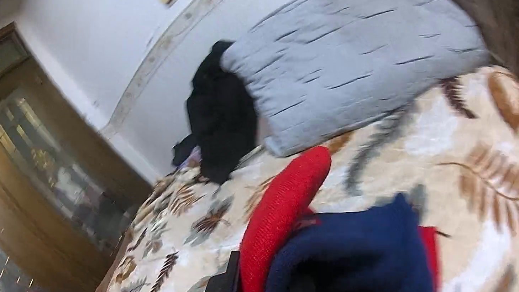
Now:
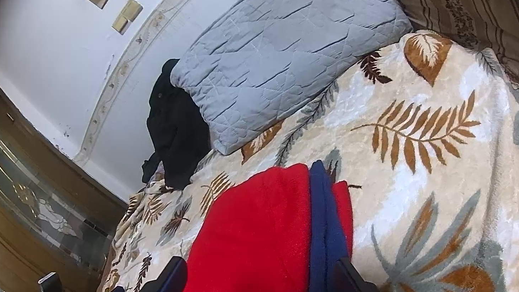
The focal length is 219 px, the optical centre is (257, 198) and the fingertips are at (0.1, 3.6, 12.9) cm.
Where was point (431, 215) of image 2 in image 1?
[510, 284]
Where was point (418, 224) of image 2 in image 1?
[498, 291]
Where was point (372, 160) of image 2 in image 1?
[462, 207]
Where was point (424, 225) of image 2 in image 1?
out of view
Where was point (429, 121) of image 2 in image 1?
[515, 177]
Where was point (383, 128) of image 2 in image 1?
[471, 172]
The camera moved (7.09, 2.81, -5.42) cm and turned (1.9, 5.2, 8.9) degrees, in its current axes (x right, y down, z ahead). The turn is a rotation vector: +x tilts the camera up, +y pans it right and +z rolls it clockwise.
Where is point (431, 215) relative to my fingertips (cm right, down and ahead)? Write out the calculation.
Match in image 1: (510, 284)
Lens distortion: too large to triangulate
Depth ~ 14.8 cm
Right of the camera ~ 15.4 cm
Down from the camera ~ 1.6 cm
From the fingertips = (right, down, depth) - fingertips = (15.4, 1.6, 14.8) - (0.1, 3.6, 12.9) = (15.3, -2.0, 1.9) cm
If I closed now, would that point be between the fingertips? no
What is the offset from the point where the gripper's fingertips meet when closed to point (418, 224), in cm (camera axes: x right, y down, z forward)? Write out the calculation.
Match in image 1: (498, 291)
Lens distortion: too large to triangulate
Depth ~ 15.4 cm
Right of the camera ~ 14.3 cm
Down from the camera ~ 2.3 cm
From the fingertips = (right, down, depth) - fingertips = (14.3, 2.3, 15.4) - (0.1, 3.6, 12.9) = (14.2, -1.3, 2.5) cm
If I closed now, would that point be between the fingertips? no
